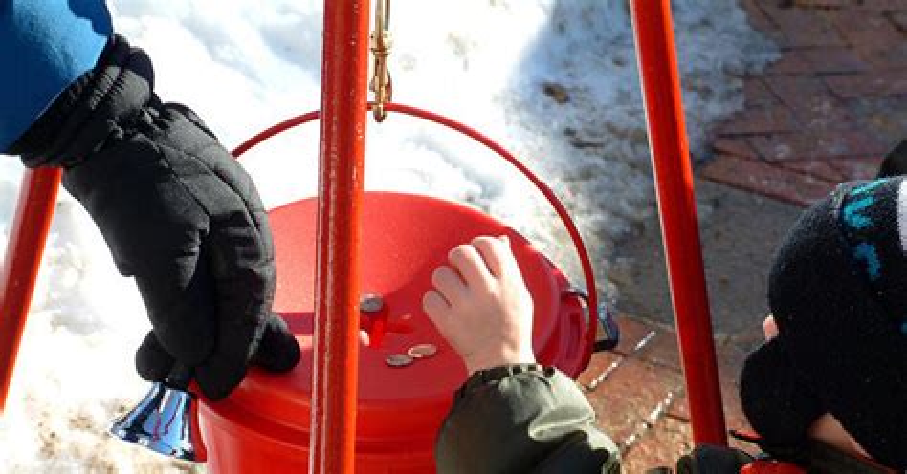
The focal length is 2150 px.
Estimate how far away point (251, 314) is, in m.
1.475
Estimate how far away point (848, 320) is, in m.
1.303
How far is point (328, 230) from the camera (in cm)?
131.0
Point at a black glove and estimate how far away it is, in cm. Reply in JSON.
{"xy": [171, 222], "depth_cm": 142.4}
